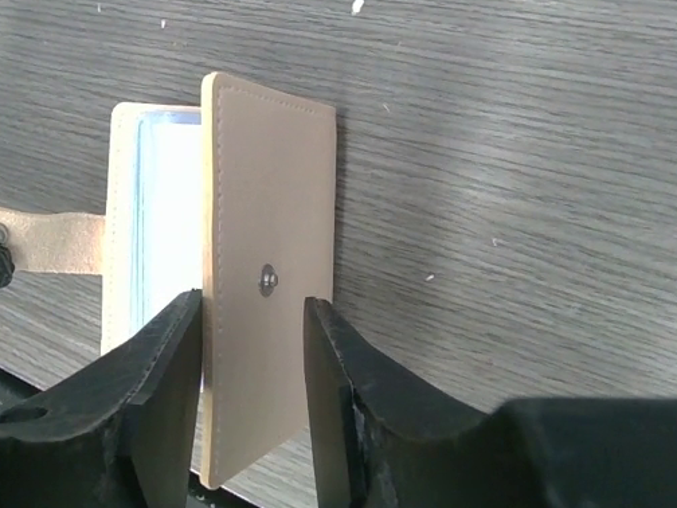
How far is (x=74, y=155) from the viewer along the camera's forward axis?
0.24 metres

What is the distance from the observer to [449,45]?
0.638 feet

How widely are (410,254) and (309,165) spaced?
47 mm

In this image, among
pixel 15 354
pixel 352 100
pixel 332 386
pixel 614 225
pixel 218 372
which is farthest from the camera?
pixel 15 354

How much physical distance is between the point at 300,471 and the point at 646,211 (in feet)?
0.48

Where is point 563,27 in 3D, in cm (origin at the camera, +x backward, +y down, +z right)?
(-18.5, -6.9, 6.7)

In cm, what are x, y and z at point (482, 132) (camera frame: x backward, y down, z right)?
(-19.3, -3.9, 4.5)

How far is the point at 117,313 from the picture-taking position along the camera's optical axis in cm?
20.1

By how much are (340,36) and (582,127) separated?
0.08 meters

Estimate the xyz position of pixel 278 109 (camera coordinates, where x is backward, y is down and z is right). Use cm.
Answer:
(-16.5, -4.1, -1.7)

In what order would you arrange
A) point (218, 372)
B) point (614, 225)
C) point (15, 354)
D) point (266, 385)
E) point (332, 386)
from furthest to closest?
point (15, 354) → point (614, 225) → point (266, 385) → point (218, 372) → point (332, 386)

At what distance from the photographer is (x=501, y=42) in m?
0.19

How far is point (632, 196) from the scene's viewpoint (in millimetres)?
183

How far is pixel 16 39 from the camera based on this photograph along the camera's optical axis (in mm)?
248

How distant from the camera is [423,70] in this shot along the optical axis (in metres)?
0.20

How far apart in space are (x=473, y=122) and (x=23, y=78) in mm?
199

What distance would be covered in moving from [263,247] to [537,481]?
13.1cm

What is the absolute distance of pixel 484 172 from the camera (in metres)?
0.19

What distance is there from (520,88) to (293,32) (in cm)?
8.1

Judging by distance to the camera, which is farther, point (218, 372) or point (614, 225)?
point (614, 225)

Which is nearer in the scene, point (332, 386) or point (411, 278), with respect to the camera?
point (332, 386)

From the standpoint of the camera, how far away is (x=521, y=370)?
7.65 inches

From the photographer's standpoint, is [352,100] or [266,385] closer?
[266,385]
